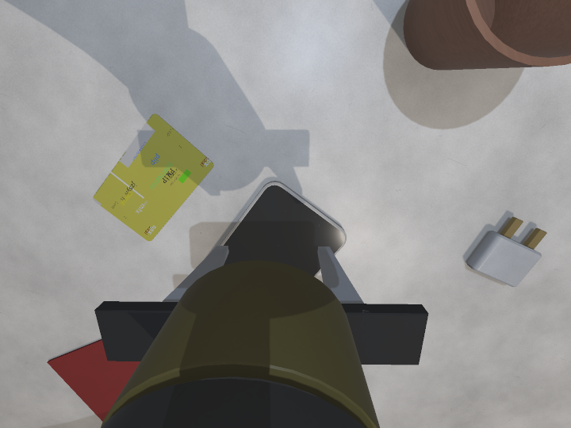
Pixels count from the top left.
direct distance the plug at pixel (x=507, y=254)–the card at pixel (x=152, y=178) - 274mm
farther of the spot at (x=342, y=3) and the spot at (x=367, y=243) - The spot at (x=367, y=243)
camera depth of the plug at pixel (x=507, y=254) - 207mm
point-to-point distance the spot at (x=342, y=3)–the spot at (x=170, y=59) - 115mm
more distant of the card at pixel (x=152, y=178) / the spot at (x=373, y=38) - The card at pixel (x=152, y=178)
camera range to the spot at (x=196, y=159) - 200mm
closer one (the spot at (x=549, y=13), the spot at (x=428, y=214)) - The spot at (x=549, y=13)
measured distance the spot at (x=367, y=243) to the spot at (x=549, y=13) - 163mm
